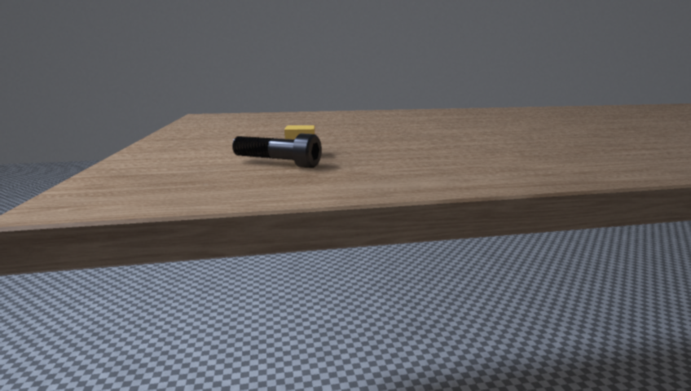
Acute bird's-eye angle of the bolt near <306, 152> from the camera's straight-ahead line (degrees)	68
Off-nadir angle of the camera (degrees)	74
